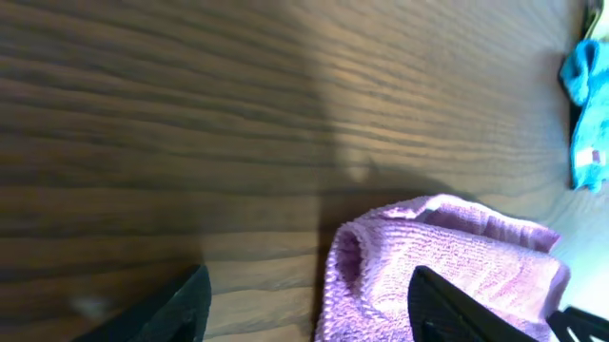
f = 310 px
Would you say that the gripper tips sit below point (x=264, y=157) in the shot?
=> yes
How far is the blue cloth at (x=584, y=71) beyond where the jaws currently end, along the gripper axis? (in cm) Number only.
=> 25.2
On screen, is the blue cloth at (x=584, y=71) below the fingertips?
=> no
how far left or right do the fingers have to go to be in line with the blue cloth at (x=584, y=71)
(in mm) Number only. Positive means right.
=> +281
